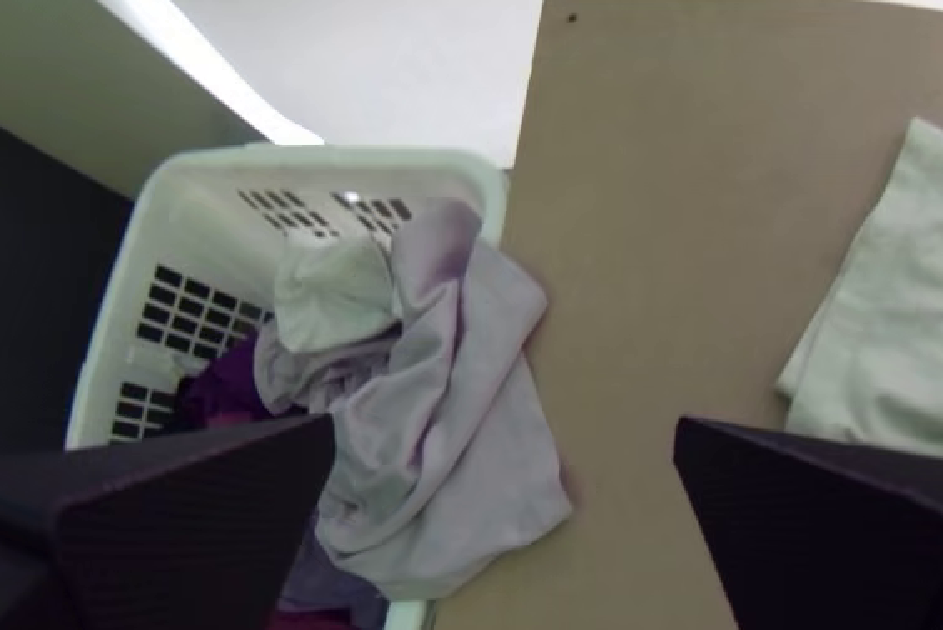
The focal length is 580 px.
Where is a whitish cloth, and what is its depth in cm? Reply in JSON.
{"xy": [334, 278], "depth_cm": 48.7}
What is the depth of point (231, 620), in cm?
6.5
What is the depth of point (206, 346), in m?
0.58
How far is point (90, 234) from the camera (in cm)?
93.8
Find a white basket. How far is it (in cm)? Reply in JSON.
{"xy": [227, 198], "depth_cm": 52.4}
